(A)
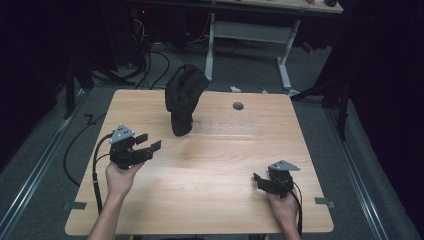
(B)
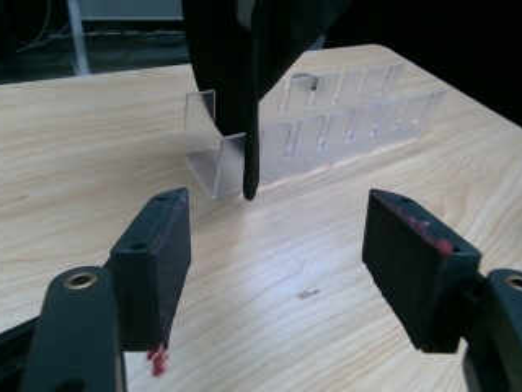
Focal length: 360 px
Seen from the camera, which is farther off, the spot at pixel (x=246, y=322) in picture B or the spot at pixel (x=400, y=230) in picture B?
spot at pixel (x=246, y=322) in picture B

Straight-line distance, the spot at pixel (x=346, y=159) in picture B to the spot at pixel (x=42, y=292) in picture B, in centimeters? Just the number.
30.8

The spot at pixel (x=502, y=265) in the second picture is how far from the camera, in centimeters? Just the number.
32.7

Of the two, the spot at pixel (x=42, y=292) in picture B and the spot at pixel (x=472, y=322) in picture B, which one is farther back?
spot at pixel (x=42, y=292) in picture B

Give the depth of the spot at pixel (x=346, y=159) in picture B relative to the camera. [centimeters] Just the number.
39.3

